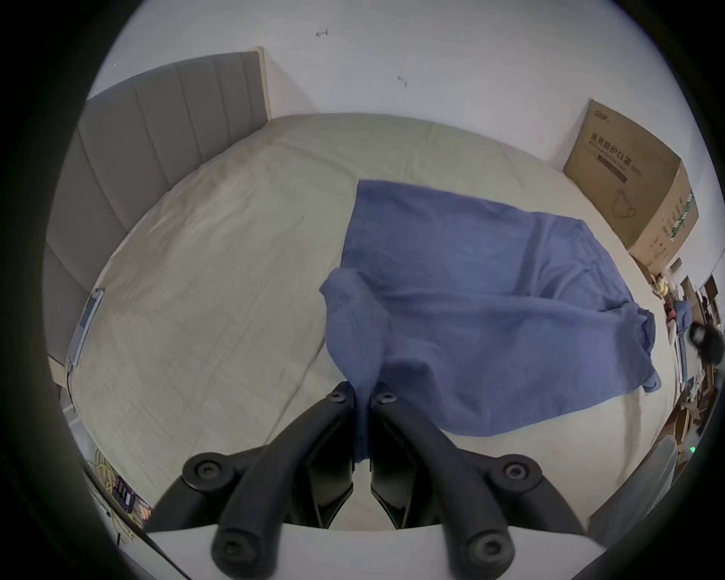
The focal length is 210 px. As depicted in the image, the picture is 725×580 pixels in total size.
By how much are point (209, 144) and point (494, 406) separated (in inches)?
32.73

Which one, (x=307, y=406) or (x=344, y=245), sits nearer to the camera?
(x=307, y=406)

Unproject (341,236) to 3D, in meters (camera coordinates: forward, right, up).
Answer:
(0.241, -0.025, 0.063)

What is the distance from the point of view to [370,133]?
489mm

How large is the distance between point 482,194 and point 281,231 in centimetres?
34.4

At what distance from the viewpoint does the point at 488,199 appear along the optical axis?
312mm

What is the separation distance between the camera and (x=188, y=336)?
0.543 ft

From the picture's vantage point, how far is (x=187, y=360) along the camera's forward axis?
0.498 ft

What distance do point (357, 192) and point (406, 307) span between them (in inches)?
7.75

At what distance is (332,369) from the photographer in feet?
0.525

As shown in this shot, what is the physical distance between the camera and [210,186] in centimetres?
32.8

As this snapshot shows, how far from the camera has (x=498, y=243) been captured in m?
0.246

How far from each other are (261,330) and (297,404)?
72 mm

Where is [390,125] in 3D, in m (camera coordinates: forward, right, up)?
(0.570, 0.090, 0.550)

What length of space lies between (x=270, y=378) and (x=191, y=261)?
0.195m

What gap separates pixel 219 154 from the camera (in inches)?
17.89

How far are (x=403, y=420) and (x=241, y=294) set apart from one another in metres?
0.191

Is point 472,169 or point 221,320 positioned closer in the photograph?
point 221,320

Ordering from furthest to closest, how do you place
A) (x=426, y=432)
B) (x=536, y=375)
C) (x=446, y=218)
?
(x=446, y=218), (x=536, y=375), (x=426, y=432)

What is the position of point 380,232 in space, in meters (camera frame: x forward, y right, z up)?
(0.248, 0.021, 0.070)

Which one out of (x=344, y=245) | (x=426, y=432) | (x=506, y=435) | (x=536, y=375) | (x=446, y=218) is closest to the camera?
(x=426, y=432)

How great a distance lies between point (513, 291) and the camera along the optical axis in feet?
0.675

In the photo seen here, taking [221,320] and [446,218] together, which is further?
[446,218]
